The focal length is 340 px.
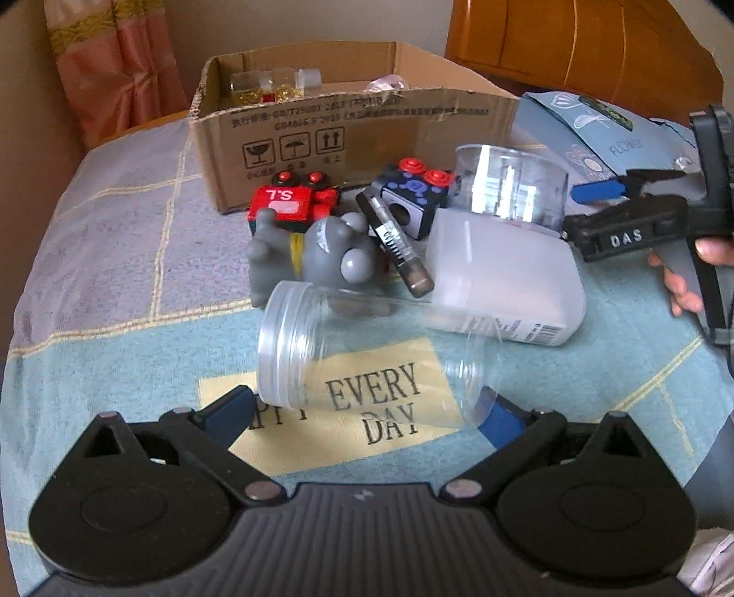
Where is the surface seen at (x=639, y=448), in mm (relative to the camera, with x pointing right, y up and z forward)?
(72, -37, 62)

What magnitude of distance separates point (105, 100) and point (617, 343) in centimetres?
82.2

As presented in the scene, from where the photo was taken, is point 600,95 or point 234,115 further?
point 600,95

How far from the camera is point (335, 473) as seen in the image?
13.3 cm

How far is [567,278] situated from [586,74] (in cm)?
103.6

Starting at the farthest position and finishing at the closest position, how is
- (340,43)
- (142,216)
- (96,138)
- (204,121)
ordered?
(96,138) > (340,43) > (142,216) > (204,121)

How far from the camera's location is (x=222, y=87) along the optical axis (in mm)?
326

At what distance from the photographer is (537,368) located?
0.555ft

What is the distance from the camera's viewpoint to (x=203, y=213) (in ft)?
0.737

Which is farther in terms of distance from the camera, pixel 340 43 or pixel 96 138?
pixel 96 138

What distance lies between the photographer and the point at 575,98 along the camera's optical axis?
0.614 m

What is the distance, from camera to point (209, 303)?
0.180m

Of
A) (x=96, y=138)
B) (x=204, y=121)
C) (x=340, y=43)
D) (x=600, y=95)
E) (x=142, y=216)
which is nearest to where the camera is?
(x=204, y=121)

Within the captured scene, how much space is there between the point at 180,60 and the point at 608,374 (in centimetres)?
103.9

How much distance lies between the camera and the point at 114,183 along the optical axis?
0.242 metres

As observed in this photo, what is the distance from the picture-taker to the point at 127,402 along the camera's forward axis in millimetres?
141

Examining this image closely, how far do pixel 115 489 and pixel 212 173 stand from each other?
19.6 centimetres

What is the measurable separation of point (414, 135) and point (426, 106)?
2.5 cm

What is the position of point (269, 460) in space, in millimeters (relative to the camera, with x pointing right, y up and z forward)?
(-41, -66, 134)

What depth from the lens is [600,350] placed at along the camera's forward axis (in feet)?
0.583

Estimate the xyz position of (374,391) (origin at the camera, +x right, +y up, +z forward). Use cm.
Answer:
(0.4, -2.9, 11.6)

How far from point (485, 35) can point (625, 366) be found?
82.7cm

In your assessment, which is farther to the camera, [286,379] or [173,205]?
[173,205]
